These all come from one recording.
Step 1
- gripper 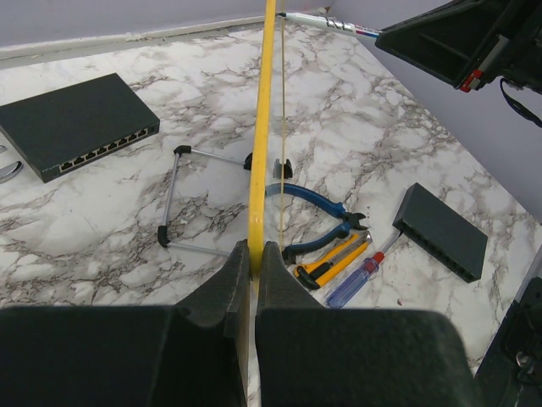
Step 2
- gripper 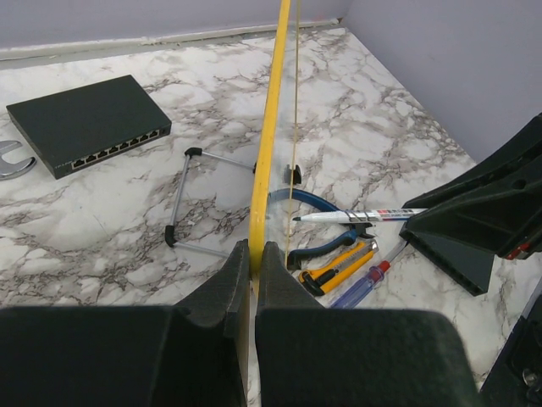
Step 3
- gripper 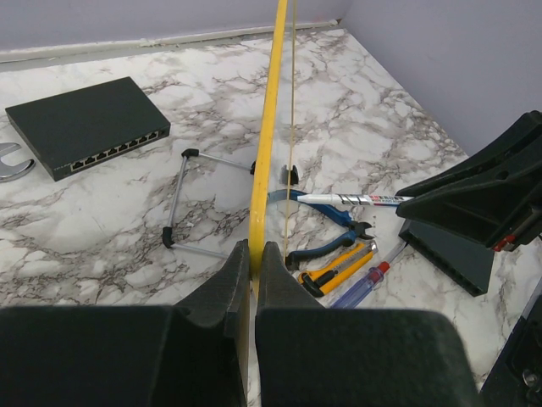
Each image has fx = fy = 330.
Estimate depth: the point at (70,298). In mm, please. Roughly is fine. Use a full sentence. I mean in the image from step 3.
The point at (70,298) appears at a camera distance of 328 millimetres.

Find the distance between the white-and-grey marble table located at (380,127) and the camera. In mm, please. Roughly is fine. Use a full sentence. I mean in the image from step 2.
The photo places the white-and-grey marble table located at (380,127) at a depth of 674 millimetres.

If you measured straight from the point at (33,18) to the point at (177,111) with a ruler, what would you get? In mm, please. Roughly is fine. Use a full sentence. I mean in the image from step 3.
Taking depth into account, the point at (33,18) and the point at (177,111) are 216 millimetres apart.

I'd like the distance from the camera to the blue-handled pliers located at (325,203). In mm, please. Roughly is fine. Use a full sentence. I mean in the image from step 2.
The z-distance from the camera to the blue-handled pliers located at (325,203) is 495 millimetres.

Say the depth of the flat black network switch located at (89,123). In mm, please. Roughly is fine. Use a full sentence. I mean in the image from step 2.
The distance between the lens and the flat black network switch located at (89,123) is 413 millimetres.

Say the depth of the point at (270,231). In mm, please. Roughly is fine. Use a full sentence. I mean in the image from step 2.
The range from the camera to the point at (270,231) is 154 millimetres.

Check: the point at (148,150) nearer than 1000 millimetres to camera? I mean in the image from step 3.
Yes

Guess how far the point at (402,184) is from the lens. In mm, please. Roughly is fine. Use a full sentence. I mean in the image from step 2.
Seen from the camera, the point at (402,184) lies at a depth of 608 millimetres.

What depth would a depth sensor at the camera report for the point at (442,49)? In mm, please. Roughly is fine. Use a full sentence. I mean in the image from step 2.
Relative to the camera, the point at (442,49) sits at a depth of 736 millimetres.

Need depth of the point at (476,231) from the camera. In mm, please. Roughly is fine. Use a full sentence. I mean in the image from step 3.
Looking through the camera, the point at (476,231) is about 276 millimetres away.

